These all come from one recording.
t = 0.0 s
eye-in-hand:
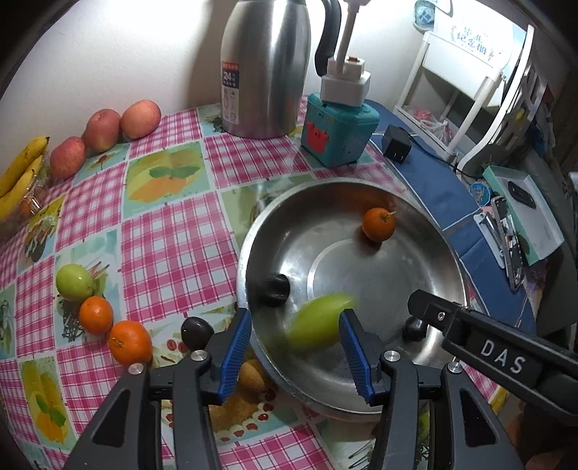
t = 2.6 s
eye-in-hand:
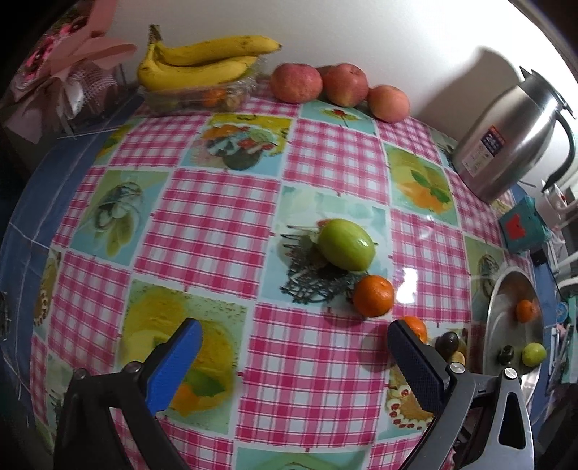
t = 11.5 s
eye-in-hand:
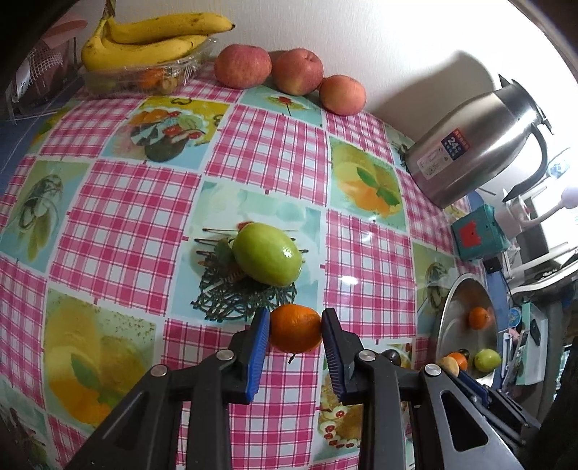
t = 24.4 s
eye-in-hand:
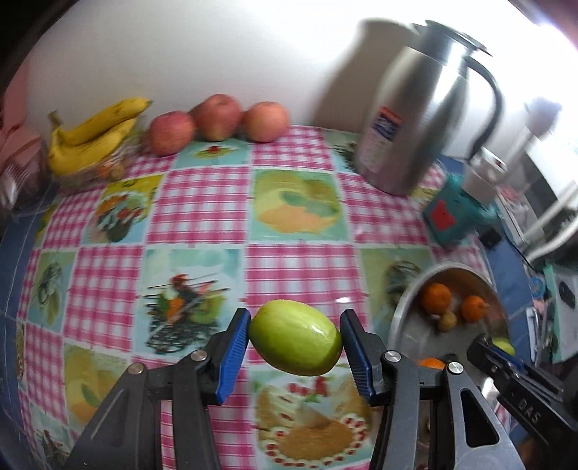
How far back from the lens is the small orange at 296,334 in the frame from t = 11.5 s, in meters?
It's about 0.113 metres away.
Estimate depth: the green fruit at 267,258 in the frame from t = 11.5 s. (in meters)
I'd say 0.145 metres.
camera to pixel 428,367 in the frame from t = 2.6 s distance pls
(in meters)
Looks like 0.068 metres.
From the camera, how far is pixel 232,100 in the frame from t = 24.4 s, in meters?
About 0.279 metres from the camera.
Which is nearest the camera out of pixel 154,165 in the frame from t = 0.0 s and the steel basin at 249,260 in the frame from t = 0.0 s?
The steel basin at 249,260 in the frame from t = 0.0 s is in front.
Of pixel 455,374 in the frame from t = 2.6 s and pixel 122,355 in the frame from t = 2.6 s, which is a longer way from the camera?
Pixel 122,355 in the frame from t = 2.6 s is the more distant one.
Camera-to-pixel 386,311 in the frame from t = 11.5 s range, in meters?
Around 0.207 metres.
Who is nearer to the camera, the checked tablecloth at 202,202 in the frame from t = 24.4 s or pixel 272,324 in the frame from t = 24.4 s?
That would be pixel 272,324 in the frame from t = 24.4 s.
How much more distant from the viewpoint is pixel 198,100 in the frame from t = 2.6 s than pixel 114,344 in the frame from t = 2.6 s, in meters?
It's 0.095 metres deeper.
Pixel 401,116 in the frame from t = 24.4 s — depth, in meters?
Roughly 0.207 metres.
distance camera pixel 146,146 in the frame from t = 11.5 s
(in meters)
Its depth is about 0.164 metres.
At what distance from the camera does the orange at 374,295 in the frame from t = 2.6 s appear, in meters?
0.162 metres or so.
